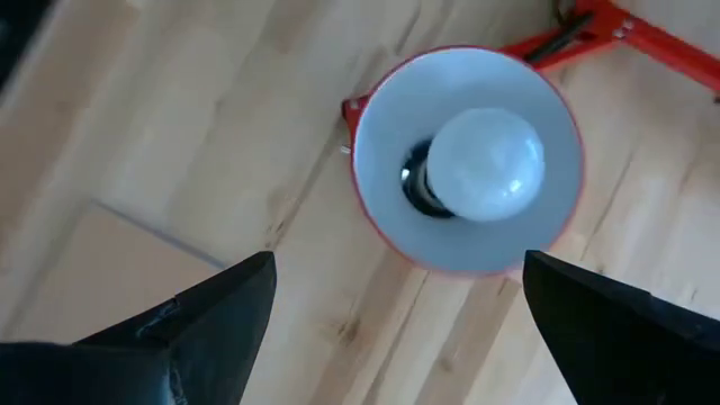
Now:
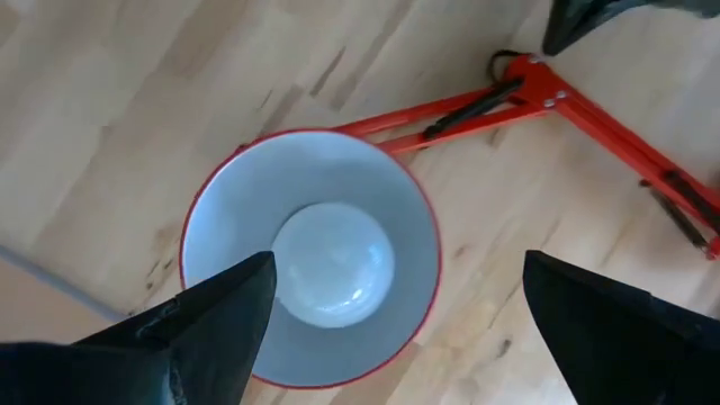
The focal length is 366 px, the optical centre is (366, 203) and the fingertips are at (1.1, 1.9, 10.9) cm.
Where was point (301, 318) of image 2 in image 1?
[459, 213]
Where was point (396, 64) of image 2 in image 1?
[468, 17]
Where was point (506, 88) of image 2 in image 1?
[578, 23]
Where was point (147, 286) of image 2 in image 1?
[266, 245]
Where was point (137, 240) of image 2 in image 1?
[252, 204]
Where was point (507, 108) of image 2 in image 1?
[577, 45]
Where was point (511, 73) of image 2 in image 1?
[578, 10]
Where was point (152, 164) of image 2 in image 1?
[260, 131]
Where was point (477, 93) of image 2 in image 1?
[548, 34]
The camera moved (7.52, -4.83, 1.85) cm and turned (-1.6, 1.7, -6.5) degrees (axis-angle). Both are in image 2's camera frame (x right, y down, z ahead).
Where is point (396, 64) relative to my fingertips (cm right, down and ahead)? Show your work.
In image 1: (468, 17)
Lens distortion: small
With the camera's turn undone = (468, 17) rotated by (1.6, -1.7, 6.5) degrees = (479, 18)
Parallax in x = 479 - 396 = 83 px
Pixels from centre = 479 - 366 = 113 px
Depth = (focal length * move right - pixels from centre * move ahead) / parallax = (366 * 7.52 - 113 * 1.85) / 83 = (2752.32 - 209.05) / 83 = 2543.27 / 83 = 30.6 cm
Right of the camera = (x - centre x) * depth / focal length = (396 - 366) * 30.6 / 366 = 2.5 cm
Down from the camera = (y - centre y) * depth / focal length = (64 - 203) * 30.6 / 366 = -11.6 cm
From the fingertips = (right, down, depth) - fingertips = (2.5, -11.6, 30.6) - (1.1, 1.9, 10.9) = (1.4, -13.5, 19.7) cm
Would closing now pinch that exact spot? no
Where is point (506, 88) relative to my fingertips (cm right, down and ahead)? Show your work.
In image 1: (578, 23)
Lens distortion: small
With the camera's turn undone = (578, 23) rotated by (1.6, -1.7, 6.5) degrees = (586, 38)
Parallax in x = 586 - 506 = 80 px
Pixels from centre = 586 - 366 = 220 px
Depth = (focal length * move right - pixels from centre * move ahead) / parallax = (366 * 7.52 - 220 * 1.85) / 80 = (2752.32 - 407) / 80 = 2345.32 / 80 = 29.3 cm
Right of the camera = (x - centre x) * depth / focal length = (506 - 366) * 29.3 / 366 = 11.2 cm
Down from the camera = (y - centre y) * depth / focal length = (88 - 203) * 29.3 / 366 = -9.2 cm
From the fingertips = (right, down, depth) - fingertips = (11.2, -9.2, 29.3) - (1.1, 1.9, 10.9) = (10.1, -11.1, 18.4) cm
Would closing now pinch that exact spot? no
